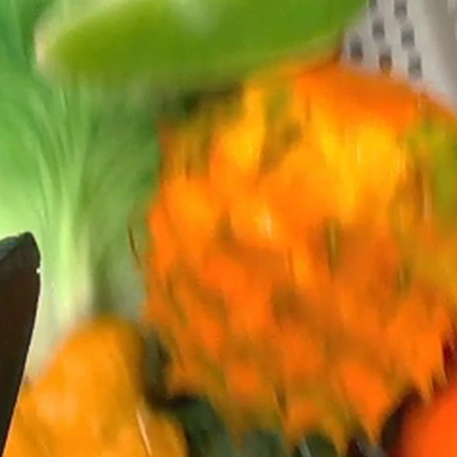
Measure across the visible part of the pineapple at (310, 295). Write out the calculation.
True size ≈ 10.5 cm
Edge pixels: (295, 445), (335, 63)
Size in the image = √((335 - 295)² + (445 - 63)²) = 384 px
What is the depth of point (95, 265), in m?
0.257
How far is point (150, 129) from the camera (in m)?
0.247
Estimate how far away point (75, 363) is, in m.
0.242
